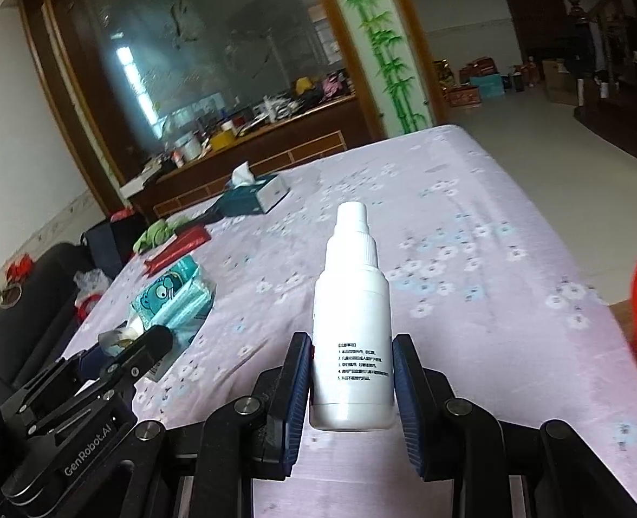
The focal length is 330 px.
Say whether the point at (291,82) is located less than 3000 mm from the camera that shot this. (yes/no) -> yes
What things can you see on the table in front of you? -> I can see a white bottle, a tissue box, a teal plastic packet and a red item on a floral tablecloth.
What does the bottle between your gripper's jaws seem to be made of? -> It seems to be made of white plastic.
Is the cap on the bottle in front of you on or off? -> The cap is on.
